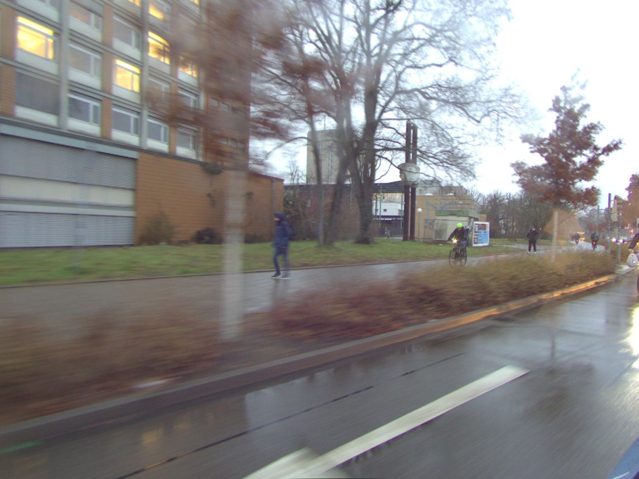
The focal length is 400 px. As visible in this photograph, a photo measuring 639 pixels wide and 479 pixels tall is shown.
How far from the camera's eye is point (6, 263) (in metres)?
10.1

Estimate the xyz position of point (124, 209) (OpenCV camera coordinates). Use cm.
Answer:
(-982, -147, 2047)

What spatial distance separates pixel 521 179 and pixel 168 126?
11810mm

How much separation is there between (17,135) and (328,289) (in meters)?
16.2

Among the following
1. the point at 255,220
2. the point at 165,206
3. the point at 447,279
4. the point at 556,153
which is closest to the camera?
the point at 447,279

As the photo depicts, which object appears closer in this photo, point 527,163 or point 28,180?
point 527,163

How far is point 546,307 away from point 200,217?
65.2 feet

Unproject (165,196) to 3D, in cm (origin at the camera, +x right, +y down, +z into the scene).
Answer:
(-846, -231, 2227)

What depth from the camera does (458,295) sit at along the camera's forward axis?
713 cm

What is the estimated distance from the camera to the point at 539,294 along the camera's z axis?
9.10 meters

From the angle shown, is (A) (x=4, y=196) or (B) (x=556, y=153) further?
(A) (x=4, y=196)

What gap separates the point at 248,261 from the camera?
12.9 metres

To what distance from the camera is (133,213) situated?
20.8m

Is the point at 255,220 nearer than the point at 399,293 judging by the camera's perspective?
No

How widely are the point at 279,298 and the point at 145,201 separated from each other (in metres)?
16.0

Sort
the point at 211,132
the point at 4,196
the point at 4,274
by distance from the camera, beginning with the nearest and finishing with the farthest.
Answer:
1. the point at 211,132
2. the point at 4,274
3. the point at 4,196

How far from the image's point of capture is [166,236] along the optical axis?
21009 mm

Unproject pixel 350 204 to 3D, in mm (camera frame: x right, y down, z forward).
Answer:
(2334, -2507, 29972)

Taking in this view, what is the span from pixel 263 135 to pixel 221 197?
21.5 meters

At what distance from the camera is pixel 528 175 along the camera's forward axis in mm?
12563

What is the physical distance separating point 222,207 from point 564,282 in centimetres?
1878

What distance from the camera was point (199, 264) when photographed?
38.4 feet

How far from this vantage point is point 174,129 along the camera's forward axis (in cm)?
474
